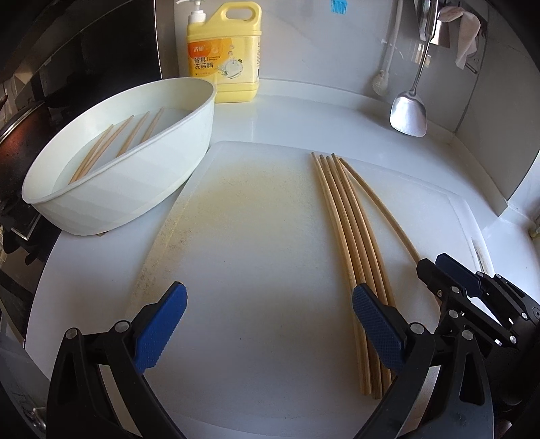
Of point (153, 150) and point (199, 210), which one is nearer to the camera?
point (153, 150)

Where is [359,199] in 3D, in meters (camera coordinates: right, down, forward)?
(0.090, -0.026, 0.193)

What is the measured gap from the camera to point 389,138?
1.038 ft

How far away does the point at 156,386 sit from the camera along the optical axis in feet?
0.290

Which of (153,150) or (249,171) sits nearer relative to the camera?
(153,150)

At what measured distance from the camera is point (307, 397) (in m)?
0.093

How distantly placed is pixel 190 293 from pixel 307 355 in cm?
8.9

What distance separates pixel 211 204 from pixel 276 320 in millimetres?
113

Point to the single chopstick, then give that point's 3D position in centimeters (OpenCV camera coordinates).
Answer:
(378,202), at (11.2, -2.4, 19.2)

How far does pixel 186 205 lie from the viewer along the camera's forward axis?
17.7 centimetres

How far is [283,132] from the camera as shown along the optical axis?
281 mm

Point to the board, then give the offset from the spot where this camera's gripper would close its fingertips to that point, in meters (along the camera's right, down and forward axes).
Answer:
(253, 219), offset (-0.014, -0.040, 0.041)

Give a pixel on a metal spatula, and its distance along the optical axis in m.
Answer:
(408, 114), 0.310 m

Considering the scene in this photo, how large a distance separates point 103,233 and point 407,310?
0.950 feet

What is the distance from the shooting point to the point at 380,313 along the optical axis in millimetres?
75

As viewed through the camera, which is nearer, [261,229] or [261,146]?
[261,229]

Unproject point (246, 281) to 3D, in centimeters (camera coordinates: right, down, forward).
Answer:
(-1.6, 3.8, 13.9)

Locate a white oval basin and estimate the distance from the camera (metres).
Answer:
(118, 189), 0.130 metres

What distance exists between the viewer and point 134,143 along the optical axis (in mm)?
224

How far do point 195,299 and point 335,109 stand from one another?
16.73 inches

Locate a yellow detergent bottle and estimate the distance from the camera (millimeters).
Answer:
[224, 57], 276 millimeters

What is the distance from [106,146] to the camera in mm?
221
